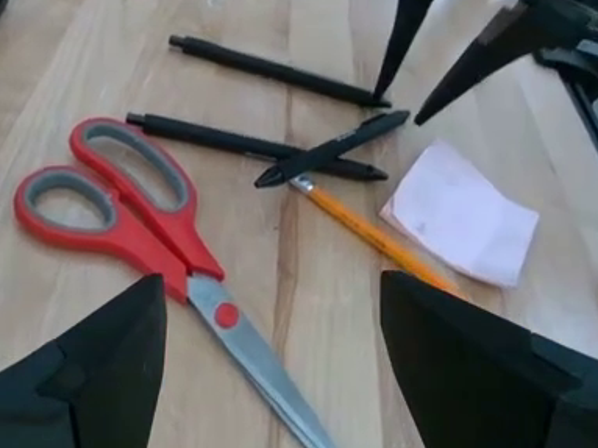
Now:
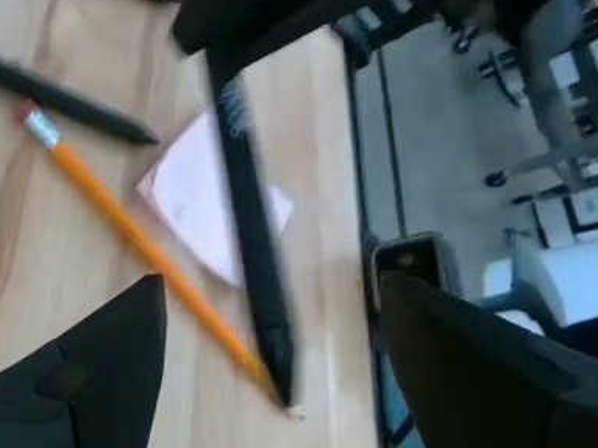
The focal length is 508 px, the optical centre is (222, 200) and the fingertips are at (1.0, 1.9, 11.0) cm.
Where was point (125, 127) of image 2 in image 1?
[359, 170]
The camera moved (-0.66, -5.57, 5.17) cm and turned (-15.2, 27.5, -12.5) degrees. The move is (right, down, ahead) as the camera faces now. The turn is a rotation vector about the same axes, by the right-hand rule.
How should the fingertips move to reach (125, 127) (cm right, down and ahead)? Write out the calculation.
Same point in image 1: (359, 170)
Lens distortion: small
With the camera's turn undone = (359, 170) rotated by (15.2, -27.5, 12.5) degrees = (130, 34)
Parallax in y = 34 − 127 = -93 px
Pixels from centre = 34 − 200 = -166 px
Depth = (focal length × move down − pixels from centre × move ahead) / parallax = (508 × (-5.57) − (-166) × 5.17) / (-93) = (-2829.56 − (-858.22)) / (-93) = -1971.34 / (-93) = 21.2 cm
Right of the camera = (x − centre x) × depth / focal length = (125 − 222) × 21.2 / 508 = -4.0 cm
Down from the camera = (y − centre y) × depth / focal length = (127 − 200) × 21.2 / 508 = -3.0 cm
Offset = (right, down, depth) − fingertips = (-4.0, -3.0, 21.2) − (1.0, 1.9, 11.0) = (-5.0, -4.9, 10.2) cm
Between the fingers? no
